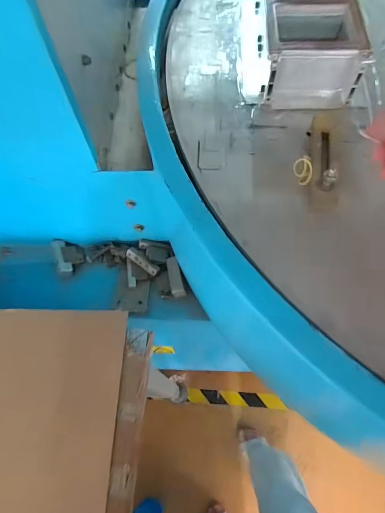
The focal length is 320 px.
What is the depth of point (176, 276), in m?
0.53
